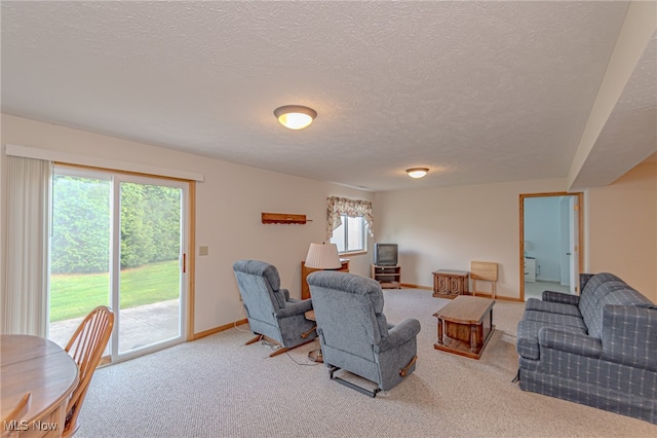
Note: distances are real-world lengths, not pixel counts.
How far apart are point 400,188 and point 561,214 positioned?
410cm

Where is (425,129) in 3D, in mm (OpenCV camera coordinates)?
(923, -855, 2834)

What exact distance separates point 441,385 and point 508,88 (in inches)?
99.6

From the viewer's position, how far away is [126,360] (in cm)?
321

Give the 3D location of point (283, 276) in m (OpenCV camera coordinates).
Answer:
(-0.77, 0.98, 5.14)

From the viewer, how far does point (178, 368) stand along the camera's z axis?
305 centimetres

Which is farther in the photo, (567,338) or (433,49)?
(567,338)

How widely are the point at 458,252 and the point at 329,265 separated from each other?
4192mm

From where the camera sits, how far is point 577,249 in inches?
200

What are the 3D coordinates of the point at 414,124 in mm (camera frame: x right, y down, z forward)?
(784, -859, 2723)

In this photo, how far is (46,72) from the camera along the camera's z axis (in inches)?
71.6

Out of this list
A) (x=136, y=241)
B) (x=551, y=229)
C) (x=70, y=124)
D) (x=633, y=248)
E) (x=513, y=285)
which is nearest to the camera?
(x=70, y=124)

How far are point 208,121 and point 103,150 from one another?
132 centimetres

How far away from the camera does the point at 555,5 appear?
124cm

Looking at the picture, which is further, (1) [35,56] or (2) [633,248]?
(2) [633,248]

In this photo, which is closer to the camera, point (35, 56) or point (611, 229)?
point (35, 56)

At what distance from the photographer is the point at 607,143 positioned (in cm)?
240

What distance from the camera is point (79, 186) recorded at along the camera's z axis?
117 inches

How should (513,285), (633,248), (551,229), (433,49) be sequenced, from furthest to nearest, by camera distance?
(551,229) > (513,285) > (633,248) > (433,49)

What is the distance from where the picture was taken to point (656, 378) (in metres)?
2.19

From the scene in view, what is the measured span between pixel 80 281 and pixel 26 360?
1.84 meters

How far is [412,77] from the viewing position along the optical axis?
1.86 meters

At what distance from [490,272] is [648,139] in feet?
13.7
